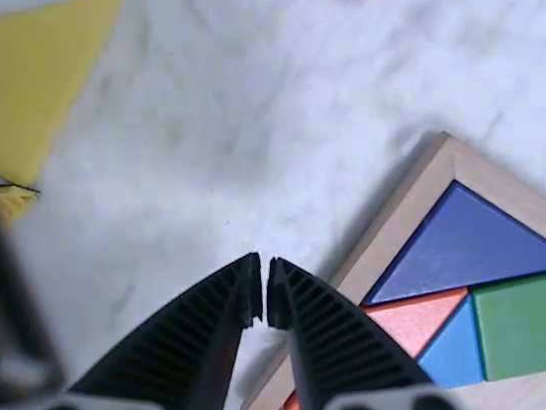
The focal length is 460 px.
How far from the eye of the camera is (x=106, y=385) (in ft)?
0.272

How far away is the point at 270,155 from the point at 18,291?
10.2cm

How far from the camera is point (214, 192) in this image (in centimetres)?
15.0

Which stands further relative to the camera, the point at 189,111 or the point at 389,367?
the point at 189,111

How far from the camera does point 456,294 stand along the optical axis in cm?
14.5

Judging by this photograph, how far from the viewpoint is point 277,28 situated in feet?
0.441

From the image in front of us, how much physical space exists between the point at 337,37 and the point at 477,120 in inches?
1.96

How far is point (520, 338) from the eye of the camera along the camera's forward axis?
0.487 ft

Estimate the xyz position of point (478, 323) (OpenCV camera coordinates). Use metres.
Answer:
(0.065, 0.037, 0.148)

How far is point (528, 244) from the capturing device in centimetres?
14.0

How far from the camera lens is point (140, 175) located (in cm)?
14.9

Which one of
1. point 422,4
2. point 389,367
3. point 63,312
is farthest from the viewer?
point 63,312

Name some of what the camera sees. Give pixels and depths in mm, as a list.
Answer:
- blue triangle (463, 245): 141 mm
- tray (404, 215): 140 mm

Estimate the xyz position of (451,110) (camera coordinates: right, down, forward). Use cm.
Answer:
(5.4, -2.9, 14.0)

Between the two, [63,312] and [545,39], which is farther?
[63,312]

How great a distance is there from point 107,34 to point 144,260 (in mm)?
74

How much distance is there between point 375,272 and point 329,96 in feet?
0.186

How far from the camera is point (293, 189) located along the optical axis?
0.490 ft
